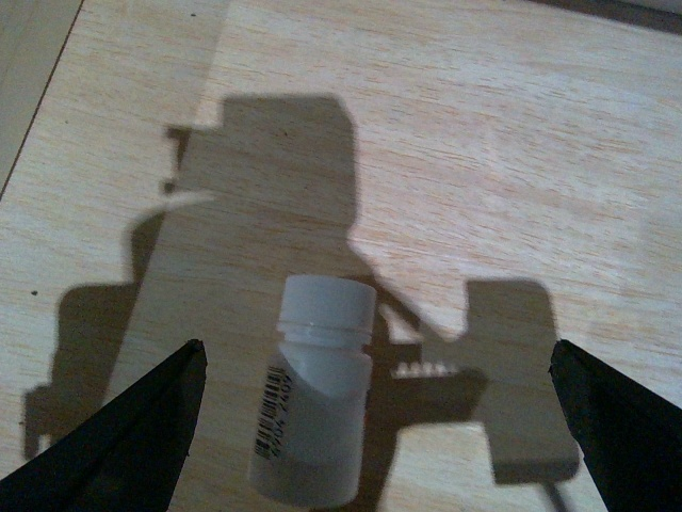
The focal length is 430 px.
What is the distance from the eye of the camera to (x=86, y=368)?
133mm

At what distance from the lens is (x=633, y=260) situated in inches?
5.43

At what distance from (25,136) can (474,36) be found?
16.5 centimetres

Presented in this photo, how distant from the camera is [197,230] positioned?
0.466ft

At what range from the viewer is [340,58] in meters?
0.15

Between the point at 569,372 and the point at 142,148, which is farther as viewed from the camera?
the point at 142,148

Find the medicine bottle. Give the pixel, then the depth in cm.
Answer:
(312, 406), 9.5 cm

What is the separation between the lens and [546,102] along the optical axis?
0.492 feet

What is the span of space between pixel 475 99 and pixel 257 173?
0.268 feet

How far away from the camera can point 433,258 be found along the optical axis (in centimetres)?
13.9

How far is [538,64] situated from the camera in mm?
153

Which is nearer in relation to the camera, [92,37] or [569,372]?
[569,372]

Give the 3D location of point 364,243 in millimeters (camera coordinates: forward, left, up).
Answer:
(140, -8, 6)

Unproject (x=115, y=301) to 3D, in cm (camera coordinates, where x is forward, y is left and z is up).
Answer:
(13.7, 7.3, -1.3)

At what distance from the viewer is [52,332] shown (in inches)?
5.31

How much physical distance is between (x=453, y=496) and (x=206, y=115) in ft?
0.49

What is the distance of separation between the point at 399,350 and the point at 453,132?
3.04 inches
